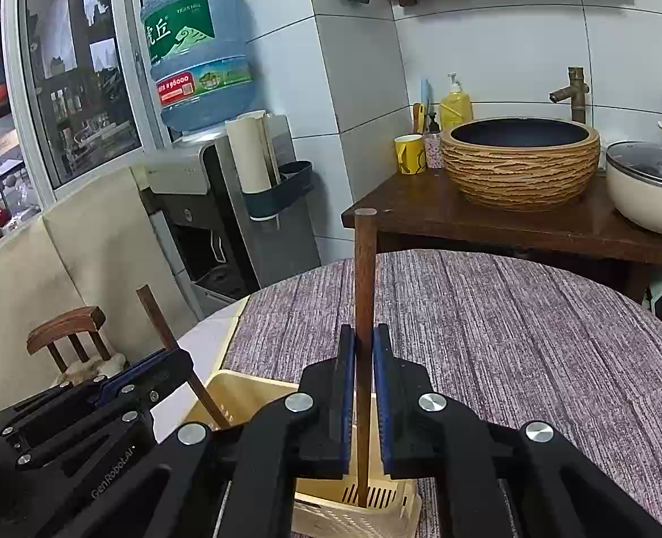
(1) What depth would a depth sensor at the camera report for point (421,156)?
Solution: approximately 93.7 cm
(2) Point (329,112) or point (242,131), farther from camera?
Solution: point (329,112)
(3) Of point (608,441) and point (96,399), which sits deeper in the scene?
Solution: point (608,441)
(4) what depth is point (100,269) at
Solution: approximately 80.8 cm
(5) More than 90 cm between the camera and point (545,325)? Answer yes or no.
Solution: no
